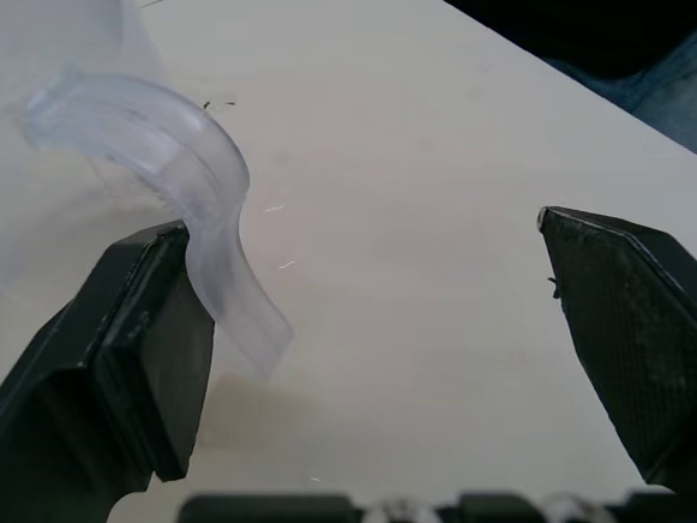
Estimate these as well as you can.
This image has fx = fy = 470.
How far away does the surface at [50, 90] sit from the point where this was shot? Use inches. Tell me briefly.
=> Roughly 2.9 in.
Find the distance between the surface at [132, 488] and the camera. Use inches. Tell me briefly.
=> Roughly 2.6 in.
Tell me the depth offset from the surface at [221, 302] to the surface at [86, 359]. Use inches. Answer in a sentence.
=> My estimate is -1.1 in.
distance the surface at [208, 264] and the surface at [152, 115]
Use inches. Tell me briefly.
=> 1.0 in or so.
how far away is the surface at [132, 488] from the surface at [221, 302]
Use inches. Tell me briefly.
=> ~1.2 in
